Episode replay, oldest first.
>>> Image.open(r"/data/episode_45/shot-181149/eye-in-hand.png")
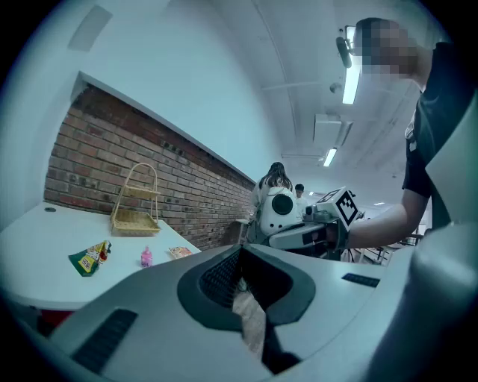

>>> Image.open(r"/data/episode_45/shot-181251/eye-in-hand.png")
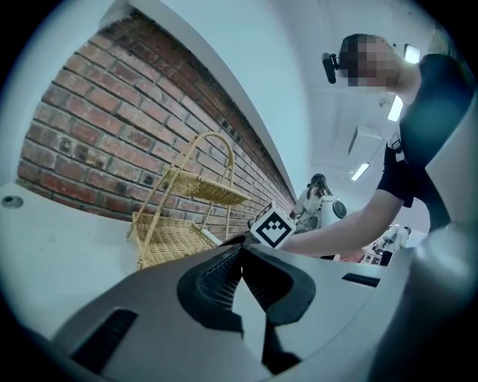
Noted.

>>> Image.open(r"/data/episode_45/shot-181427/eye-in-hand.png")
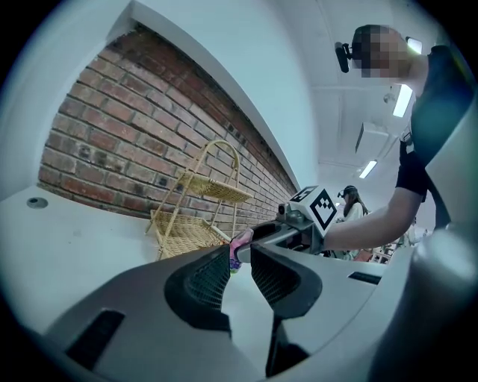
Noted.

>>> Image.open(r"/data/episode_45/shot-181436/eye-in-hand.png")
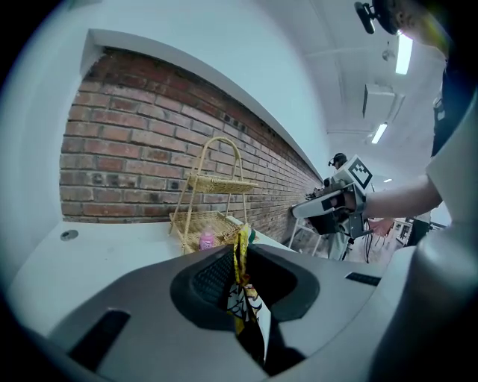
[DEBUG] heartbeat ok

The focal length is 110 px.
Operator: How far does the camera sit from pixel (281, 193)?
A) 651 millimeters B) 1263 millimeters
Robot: B) 1263 millimeters
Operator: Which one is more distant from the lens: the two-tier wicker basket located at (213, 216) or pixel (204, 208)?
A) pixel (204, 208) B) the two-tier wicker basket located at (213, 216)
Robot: A) pixel (204, 208)
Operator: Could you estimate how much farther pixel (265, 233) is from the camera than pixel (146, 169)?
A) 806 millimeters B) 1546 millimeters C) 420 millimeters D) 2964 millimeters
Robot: A) 806 millimeters
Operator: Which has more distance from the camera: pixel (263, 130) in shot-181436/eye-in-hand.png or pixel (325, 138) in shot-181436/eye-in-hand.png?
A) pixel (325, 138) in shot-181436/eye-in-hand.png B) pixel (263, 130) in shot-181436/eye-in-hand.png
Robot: A) pixel (325, 138) in shot-181436/eye-in-hand.png
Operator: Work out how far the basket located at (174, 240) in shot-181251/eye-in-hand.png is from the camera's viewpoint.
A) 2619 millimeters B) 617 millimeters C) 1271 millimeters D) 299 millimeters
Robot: D) 299 millimeters
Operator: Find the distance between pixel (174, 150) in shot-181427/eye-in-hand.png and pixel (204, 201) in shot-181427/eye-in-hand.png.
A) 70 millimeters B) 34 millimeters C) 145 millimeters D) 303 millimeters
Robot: D) 303 millimeters
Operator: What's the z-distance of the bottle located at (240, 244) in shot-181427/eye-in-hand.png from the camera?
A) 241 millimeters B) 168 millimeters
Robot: B) 168 millimeters
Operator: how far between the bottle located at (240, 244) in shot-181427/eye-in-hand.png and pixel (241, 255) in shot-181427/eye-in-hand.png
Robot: 20 millimeters
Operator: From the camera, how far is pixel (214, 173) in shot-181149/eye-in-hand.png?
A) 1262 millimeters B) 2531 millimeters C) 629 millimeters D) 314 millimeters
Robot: A) 1262 millimeters
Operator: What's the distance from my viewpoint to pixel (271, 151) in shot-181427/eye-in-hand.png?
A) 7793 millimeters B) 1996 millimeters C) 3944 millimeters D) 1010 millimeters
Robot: D) 1010 millimeters
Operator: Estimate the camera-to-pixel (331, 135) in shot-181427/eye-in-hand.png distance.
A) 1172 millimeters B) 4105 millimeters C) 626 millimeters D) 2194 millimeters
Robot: D) 2194 millimeters
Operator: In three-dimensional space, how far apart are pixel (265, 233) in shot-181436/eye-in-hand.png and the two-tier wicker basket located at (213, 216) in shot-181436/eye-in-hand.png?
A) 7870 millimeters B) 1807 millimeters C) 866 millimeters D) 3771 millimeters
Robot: C) 866 millimeters
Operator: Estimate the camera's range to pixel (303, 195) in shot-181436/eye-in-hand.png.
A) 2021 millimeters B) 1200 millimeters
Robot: A) 2021 millimeters
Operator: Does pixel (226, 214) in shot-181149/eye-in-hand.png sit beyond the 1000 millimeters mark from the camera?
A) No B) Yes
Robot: B) Yes
